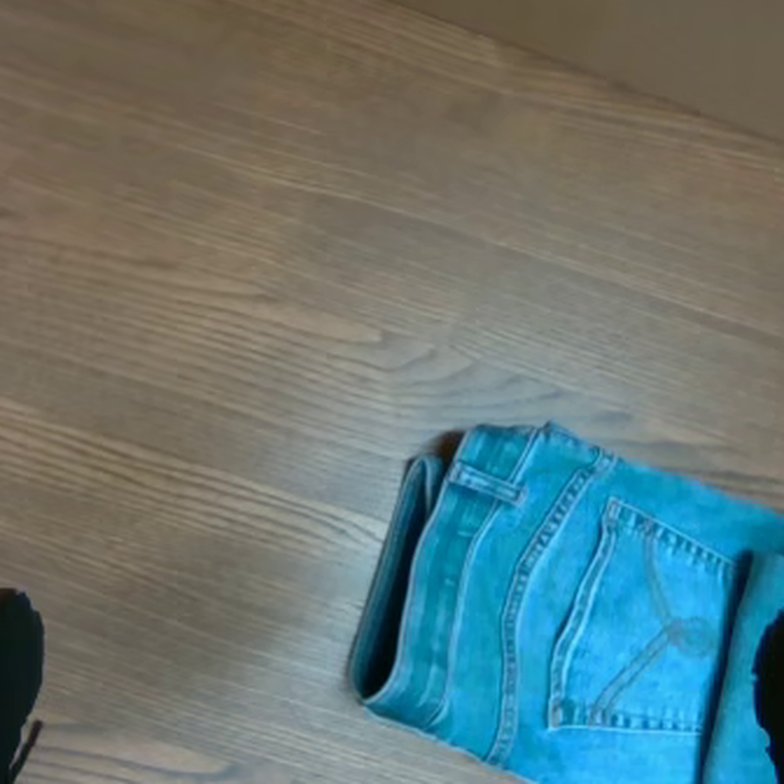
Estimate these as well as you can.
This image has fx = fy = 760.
**Question:** Hey, can you tell me whether the gripper is to the left of the back pocket at (x=638, y=647)?
A: Yes B: No
**Answer:** A

**Question:** Which horizontal direction in the frame should the gripper slide to line up with the denim at (x=584, y=584)?
A: left B: right
**Answer:** B

